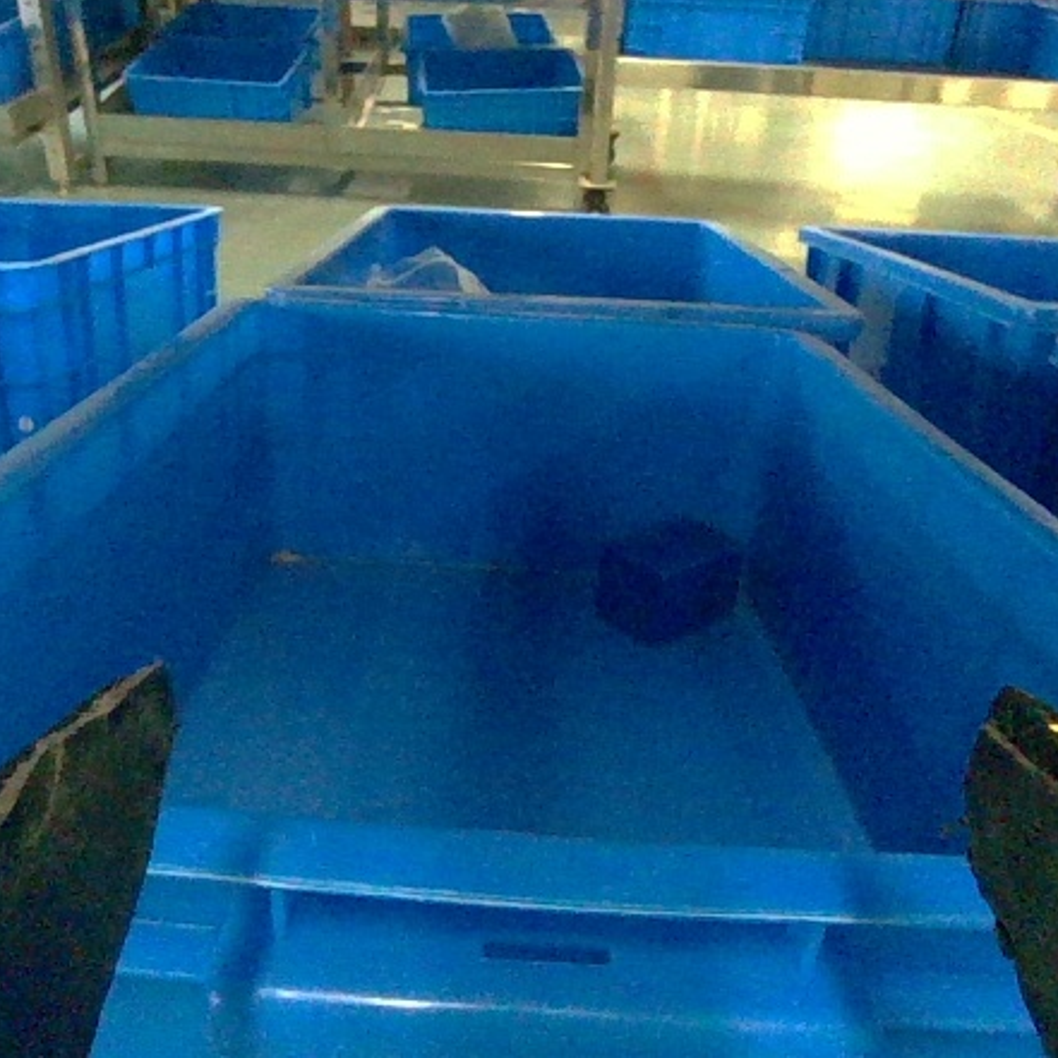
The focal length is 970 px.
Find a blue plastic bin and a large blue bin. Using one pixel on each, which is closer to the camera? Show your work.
Blue plastic bin: at (89, 284), depth ≈ 70.0 cm
Large blue bin: at (680, 272), depth ≈ 96.5 cm
Depths: 70.0 < 96.5
Closer: blue plastic bin
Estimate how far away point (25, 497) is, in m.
0.289
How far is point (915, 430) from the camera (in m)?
0.371
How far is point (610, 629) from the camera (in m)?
0.526
